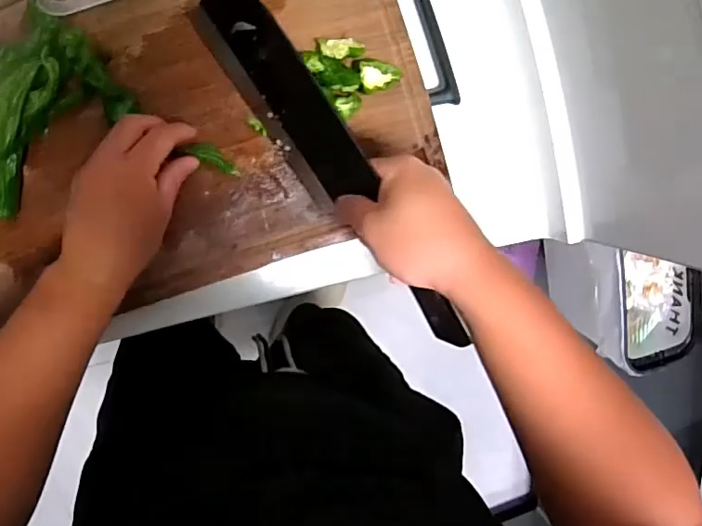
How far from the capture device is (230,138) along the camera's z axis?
0.427 metres

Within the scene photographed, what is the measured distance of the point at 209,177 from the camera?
0.428 m

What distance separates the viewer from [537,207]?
1.727 feet

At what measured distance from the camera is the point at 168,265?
432 millimetres

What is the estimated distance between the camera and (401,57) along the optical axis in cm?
44.9

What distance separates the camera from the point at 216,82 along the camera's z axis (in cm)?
41.6

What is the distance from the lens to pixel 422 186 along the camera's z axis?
34.6 cm

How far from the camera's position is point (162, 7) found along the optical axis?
0.398 metres
